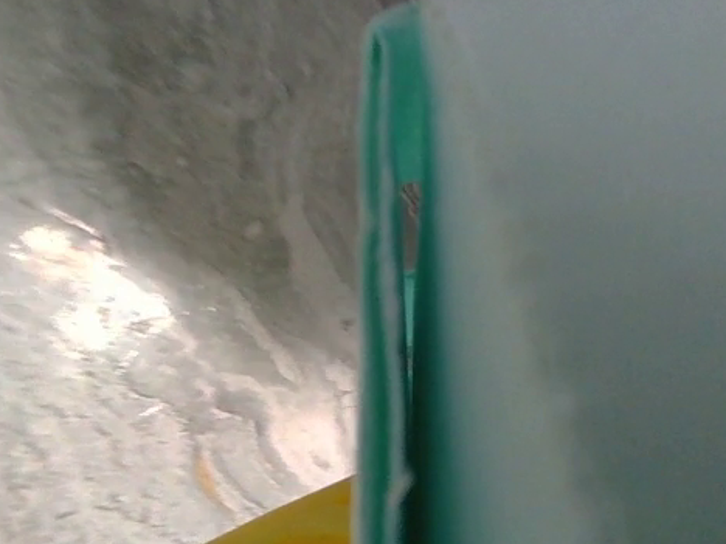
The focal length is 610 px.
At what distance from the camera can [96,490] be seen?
0.372 feet

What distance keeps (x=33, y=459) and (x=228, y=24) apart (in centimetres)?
7.8

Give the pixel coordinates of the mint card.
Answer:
(649, 333)

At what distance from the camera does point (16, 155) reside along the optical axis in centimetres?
7.3

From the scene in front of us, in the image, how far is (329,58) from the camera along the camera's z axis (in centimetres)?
7.9

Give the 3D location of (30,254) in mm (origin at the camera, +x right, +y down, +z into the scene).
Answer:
(-43, -2, 81)

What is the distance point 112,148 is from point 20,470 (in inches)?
2.40

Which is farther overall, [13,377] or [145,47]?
[13,377]

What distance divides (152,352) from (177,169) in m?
0.032

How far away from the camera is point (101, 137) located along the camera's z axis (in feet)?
0.247

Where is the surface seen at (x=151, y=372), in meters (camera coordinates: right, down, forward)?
(-0.034, 0.016, 0.101)

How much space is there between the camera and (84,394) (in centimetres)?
9.9

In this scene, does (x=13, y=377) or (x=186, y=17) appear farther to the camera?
(x=13, y=377)

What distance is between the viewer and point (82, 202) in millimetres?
79

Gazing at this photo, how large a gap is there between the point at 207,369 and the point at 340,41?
0.190 feet

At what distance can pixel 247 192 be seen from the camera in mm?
87

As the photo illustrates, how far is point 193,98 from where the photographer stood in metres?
0.076
